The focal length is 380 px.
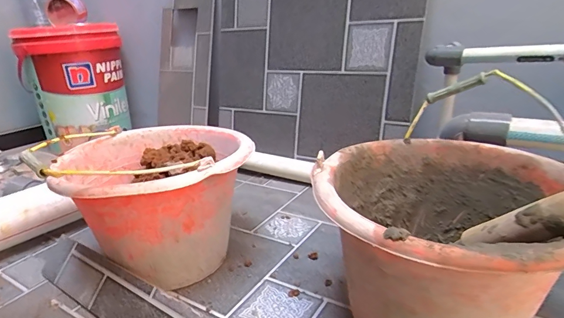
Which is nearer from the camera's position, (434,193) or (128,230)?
(128,230)

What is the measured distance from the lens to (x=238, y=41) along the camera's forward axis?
977mm

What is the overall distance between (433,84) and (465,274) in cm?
60.6

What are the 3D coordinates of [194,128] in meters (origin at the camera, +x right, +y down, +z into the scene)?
(-0.158, -0.055, 0.676)

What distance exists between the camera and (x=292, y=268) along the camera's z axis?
588mm

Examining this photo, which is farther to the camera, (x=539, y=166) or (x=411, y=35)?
(x=411, y=35)

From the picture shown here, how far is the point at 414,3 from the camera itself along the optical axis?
2.564 ft

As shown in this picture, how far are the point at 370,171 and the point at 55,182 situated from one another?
1.354 feet

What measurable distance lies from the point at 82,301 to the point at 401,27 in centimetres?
75.2

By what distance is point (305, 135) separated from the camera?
915 millimetres

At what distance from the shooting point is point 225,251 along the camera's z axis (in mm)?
602

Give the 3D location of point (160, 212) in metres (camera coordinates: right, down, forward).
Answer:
(-0.156, 0.069, 0.470)

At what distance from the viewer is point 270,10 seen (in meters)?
0.918

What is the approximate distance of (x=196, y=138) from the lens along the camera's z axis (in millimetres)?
674

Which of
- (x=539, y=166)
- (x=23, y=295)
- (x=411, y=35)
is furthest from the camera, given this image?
(x=411, y=35)

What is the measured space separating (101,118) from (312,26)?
70.0 centimetres

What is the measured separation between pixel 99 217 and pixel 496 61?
630 mm

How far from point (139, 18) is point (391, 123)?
87.1cm

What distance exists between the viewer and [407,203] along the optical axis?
1.825ft

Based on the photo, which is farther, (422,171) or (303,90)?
(303,90)

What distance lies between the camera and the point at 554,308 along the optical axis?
20.77 inches

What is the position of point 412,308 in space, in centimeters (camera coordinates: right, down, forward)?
(12.4, 14.3, 35.8)

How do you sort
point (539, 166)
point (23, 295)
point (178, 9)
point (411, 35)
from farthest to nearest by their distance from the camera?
point (178, 9) > point (411, 35) > point (23, 295) > point (539, 166)
